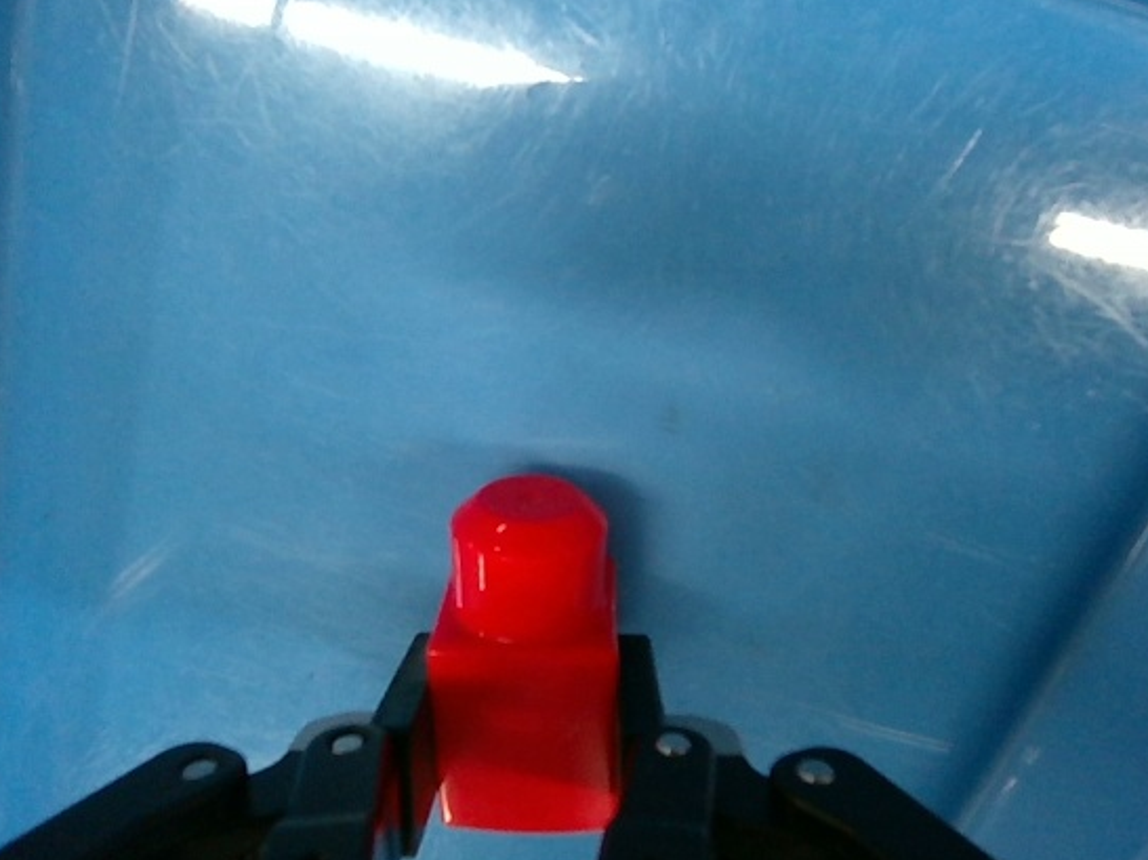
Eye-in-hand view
Relative to the camera, the red block located at (524, 665) sits at a depth of 13.2 cm.
The true length of the red block located at (524, 665), not its pixel size, is 6.0 cm.
To grasp the red block located at (524, 665), the gripper must open about 3.1 cm.
